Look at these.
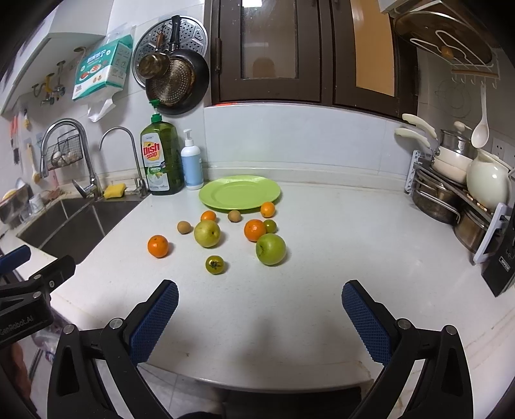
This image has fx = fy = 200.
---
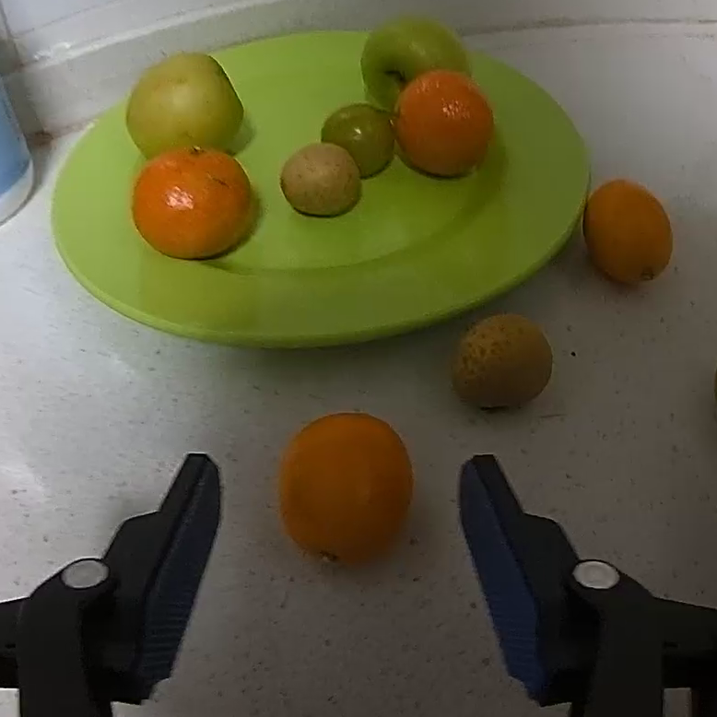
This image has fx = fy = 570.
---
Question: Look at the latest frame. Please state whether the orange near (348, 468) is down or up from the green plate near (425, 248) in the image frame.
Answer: Down.

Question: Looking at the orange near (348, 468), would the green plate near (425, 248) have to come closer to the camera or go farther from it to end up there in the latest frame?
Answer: Closer.

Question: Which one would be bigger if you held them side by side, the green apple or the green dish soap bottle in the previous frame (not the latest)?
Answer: The green dish soap bottle.

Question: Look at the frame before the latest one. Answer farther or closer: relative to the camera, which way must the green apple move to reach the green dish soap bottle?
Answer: Farther.

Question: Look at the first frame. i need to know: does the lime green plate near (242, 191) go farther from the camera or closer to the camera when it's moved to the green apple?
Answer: Closer.

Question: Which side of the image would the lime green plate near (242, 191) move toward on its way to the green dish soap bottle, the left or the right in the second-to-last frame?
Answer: Left.

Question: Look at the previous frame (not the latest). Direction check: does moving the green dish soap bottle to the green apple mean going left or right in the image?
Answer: Right.

